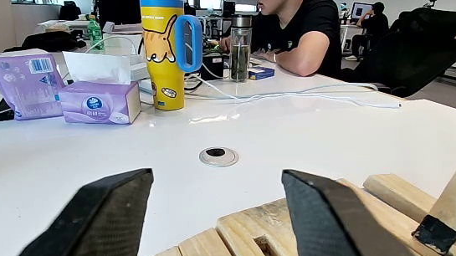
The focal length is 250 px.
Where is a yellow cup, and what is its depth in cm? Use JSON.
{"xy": [163, 18], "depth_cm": 46.1}
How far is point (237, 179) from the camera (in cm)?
32.2
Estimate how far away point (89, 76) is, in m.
0.47
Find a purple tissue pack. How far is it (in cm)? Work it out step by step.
Position in the image: (89, 102)
Endpoints: (99, 123), (100, 83)
Size in pixels = √((100 − 99)² + (123 − 83)²) = 40 px
Real size ≈ 7.3 cm
Depth = focal length × real size ÷ size in pixels = 250 × 7.3 ÷ 40 = 45.6 cm
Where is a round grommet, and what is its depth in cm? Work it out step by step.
Position in the image: (213, 156)
Endpoints: (199, 157), (238, 157)
Size in pixels = 238 − 199 = 39 px
Real size ≈ 5.6 cm
Depth = focal length × real size ÷ size in pixels = 250 × 5.6 ÷ 39 = 35.9 cm
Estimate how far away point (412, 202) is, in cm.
26.2
